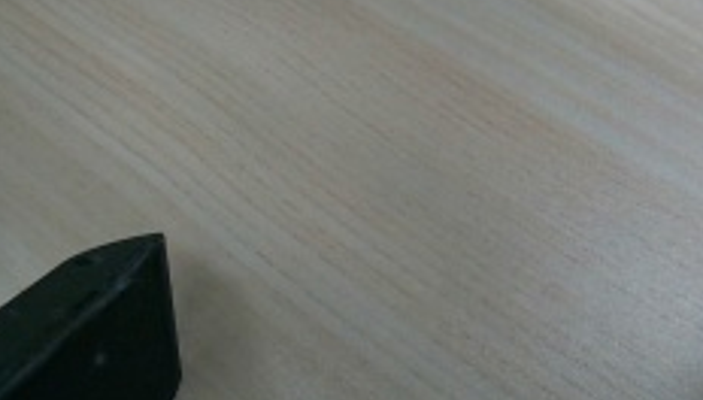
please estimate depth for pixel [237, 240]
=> Maybe 11.1 centimetres.
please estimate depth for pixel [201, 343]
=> Maybe 10.4 centimetres.
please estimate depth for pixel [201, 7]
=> Maybe 13.6 centimetres.
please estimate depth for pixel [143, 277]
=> Maybe 7.5 centimetres.
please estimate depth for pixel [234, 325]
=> Maybe 10.5 centimetres.
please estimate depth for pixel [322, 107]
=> Maybe 12.2 centimetres.
